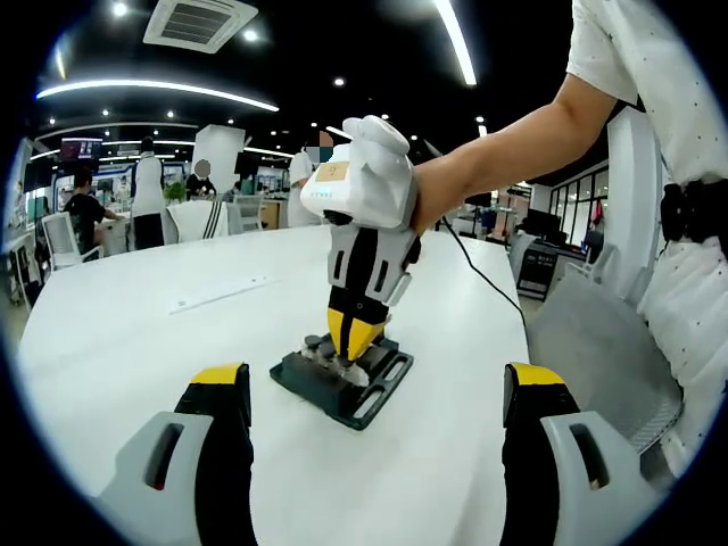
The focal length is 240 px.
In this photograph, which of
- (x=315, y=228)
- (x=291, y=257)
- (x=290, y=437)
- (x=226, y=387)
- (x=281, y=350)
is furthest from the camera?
(x=315, y=228)

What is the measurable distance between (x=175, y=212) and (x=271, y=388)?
0.991 metres

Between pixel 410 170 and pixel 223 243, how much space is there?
93.2 centimetres

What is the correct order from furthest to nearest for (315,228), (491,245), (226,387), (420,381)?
(491,245) > (315,228) > (420,381) > (226,387)

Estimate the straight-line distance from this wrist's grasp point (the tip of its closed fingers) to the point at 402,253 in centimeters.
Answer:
10.3

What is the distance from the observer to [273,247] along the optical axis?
0.882m

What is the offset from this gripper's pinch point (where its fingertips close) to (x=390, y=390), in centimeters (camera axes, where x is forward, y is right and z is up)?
(14.3, 1.7, -9.1)

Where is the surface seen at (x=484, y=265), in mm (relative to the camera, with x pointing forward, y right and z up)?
(959, 476, -3)

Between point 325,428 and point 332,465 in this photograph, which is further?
point 325,428

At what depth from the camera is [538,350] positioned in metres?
0.342

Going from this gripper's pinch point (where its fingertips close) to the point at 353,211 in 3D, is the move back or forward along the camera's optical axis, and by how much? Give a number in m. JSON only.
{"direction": "forward", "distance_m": 0.036}

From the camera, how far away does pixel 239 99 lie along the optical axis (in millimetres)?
2819

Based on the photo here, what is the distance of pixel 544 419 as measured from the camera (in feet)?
0.172

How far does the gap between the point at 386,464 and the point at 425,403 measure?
99 millimetres

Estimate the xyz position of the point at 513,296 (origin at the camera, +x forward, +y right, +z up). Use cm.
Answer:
(62.8, 41.9, -9.4)

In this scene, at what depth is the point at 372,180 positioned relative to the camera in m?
0.149

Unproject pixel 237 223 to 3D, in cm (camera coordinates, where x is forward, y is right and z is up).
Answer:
(106.7, -68.6, 20.9)

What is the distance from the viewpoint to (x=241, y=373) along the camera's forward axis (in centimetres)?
9.0

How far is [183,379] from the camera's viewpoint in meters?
0.202

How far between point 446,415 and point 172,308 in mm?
493

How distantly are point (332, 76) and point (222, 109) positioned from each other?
8.684 ft

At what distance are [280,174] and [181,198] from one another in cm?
359.1

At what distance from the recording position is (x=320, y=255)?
84.0cm

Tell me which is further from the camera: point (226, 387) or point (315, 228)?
point (315, 228)

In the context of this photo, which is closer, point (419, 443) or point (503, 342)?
point (419, 443)

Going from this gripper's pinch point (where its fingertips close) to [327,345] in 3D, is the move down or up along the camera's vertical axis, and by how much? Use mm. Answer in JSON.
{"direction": "down", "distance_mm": 27}

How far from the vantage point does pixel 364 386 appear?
23.7 centimetres
